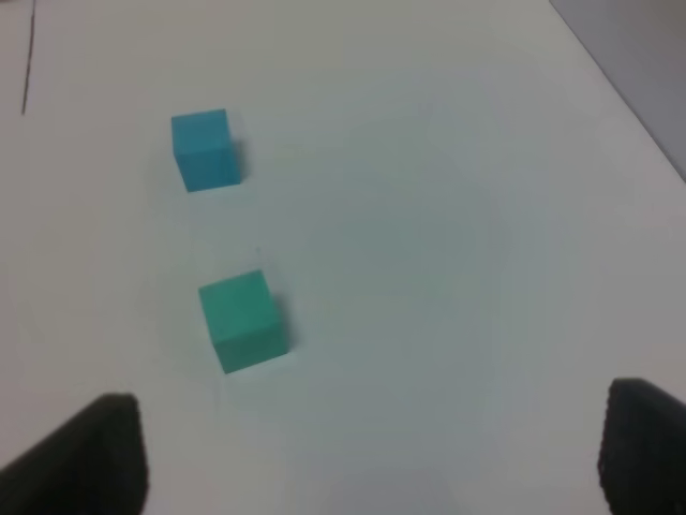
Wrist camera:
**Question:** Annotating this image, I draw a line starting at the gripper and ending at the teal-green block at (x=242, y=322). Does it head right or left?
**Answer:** left

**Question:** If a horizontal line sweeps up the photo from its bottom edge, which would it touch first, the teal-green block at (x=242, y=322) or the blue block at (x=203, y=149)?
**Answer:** the teal-green block

